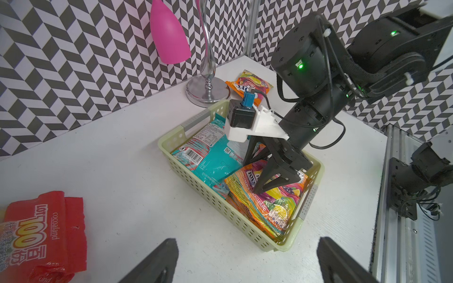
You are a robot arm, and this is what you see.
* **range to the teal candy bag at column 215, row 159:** 33.3 centimeters
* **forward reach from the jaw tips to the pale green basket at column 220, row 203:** 15.5 centimeters
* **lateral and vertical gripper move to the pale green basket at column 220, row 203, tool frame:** left 3.1 centimeters, down 12.5 centimeters
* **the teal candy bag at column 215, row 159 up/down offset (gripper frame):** down 7.9 centimeters
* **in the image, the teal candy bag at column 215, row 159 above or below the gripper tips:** above
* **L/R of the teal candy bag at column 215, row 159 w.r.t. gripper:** left
